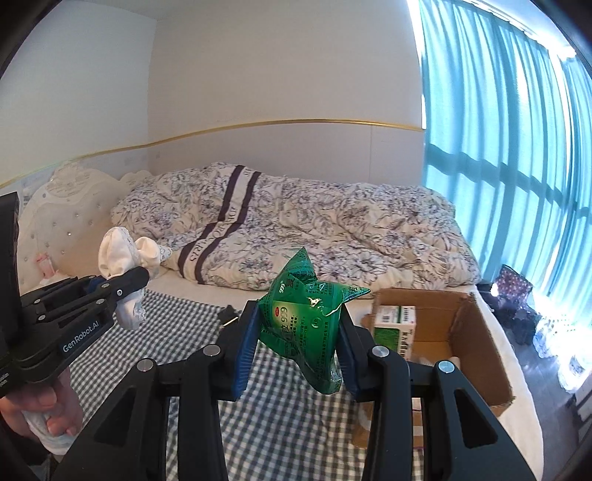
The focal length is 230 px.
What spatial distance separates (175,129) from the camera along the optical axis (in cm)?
141.0

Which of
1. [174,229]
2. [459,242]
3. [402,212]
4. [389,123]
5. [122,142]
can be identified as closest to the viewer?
[459,242]

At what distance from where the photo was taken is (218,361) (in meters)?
0.071

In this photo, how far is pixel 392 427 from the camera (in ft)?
0.138

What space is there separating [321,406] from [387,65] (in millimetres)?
1574

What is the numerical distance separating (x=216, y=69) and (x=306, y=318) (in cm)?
176.5

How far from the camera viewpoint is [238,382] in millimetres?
66

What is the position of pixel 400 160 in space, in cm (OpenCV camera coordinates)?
(61.3, -51.5, 117.4)

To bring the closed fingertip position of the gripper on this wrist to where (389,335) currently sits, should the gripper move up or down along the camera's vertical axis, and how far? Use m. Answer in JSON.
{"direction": "down", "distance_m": 0.121}

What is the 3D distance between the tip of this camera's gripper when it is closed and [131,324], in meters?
0.147

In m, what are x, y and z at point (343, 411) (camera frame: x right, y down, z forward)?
(0.086, 0.295, 0.331)

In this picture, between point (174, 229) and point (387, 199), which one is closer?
point (387, 199)

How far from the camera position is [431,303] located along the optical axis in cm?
40.9

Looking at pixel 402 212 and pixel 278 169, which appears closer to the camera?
pixel 402 212

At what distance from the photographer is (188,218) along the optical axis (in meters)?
0.990

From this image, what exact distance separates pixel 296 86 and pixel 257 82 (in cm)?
26.0

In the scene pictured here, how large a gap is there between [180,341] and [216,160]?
1.268 metres

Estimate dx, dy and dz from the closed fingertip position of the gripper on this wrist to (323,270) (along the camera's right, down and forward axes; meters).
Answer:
(0.081, 0.027, 0.540)

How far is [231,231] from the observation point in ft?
3.073

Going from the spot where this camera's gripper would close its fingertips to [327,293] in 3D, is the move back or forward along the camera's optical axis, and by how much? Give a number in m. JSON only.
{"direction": "back", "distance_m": 0.023}

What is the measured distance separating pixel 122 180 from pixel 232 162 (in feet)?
2.859

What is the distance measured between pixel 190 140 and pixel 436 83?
1.727 m

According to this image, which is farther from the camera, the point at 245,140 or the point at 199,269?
the point at 245,140

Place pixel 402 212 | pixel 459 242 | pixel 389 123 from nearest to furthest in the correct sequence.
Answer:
pixel 459 242
pixel 402 212
pixel 389 123

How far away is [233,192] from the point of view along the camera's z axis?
3.374ft

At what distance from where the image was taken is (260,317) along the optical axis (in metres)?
0.112

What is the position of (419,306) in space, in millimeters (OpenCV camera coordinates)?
(259, 123, 421)
